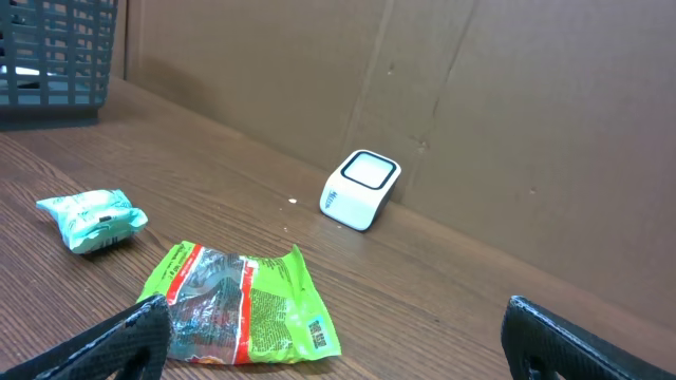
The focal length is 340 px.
Give the teal packet's coordinates in the camera frame, in mm, with axes x right, y down, z forward. Answer: (-227, 27, 325)
